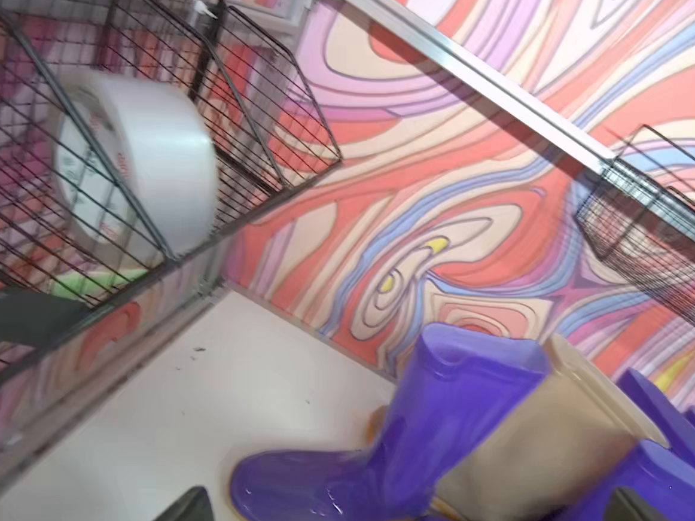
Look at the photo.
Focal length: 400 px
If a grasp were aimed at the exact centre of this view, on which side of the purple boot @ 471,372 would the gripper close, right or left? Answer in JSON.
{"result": "left"}
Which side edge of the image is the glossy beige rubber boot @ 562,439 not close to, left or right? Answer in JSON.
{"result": "left"}
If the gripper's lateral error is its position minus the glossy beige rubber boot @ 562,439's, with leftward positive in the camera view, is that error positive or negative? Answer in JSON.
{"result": "positive"}
